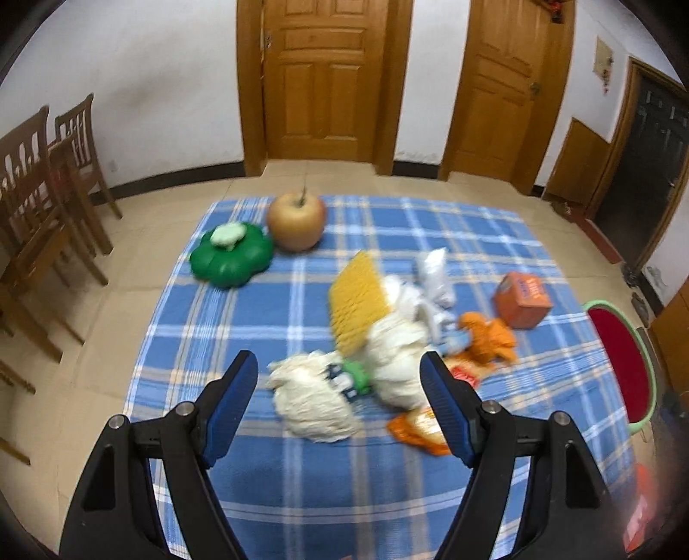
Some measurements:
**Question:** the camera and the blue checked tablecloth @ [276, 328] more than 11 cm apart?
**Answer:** yes

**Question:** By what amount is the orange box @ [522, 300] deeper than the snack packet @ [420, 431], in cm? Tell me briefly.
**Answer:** The front-to-back separation from the snack packet @ [420, 431] back to the orange box @ [522, 300] is 5.5 cm.

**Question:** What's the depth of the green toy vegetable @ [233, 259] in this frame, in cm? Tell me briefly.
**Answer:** The camera sees the green toy vegetable @ [233, 259] at a depth of 25.4 cm.

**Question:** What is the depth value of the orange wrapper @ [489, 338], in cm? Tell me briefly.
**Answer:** Relative to the camera, the orange wrapper @ [489, 338] sits at a depth of 19.9 cm.

